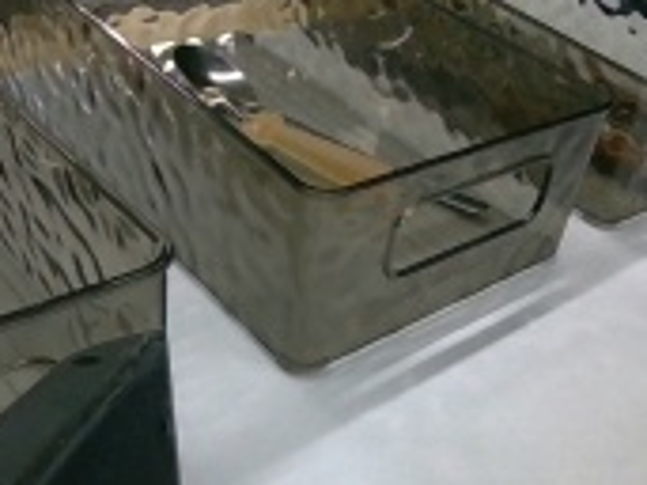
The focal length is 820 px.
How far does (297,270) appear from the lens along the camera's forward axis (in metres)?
0.263

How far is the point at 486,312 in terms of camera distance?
0.328 meters

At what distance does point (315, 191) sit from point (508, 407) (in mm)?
108

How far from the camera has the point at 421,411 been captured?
28.1 centimetres

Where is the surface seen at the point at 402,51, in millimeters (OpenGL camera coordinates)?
(41, 94, -416)

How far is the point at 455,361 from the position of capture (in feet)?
0.995

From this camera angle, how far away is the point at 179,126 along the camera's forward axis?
0.967 feet

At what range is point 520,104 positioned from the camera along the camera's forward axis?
0.361 metres

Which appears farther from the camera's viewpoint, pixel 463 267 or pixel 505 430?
pixel 463 267

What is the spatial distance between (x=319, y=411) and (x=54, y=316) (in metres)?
0.109

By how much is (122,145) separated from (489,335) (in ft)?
0.533

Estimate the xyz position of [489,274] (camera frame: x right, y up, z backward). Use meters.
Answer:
(0.069, -0.013, -0.333)

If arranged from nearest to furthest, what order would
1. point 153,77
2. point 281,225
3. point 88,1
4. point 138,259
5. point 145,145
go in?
point 138,259 → point 281,225 → point 153,77 → point 145,145 → point 88,1

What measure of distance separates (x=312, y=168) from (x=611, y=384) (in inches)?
6.55

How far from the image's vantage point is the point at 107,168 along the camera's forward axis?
358 mm

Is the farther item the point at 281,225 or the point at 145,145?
the point at 145,145

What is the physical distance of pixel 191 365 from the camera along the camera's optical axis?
289mm

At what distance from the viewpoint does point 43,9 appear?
358mm

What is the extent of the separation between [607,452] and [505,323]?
0.071 metres

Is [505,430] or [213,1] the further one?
[213,1]

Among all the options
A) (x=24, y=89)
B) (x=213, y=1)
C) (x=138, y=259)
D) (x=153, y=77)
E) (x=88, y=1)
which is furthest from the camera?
(x=213, y=1)

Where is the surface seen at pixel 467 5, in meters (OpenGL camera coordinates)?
(0.073, 0.118, -0.418)
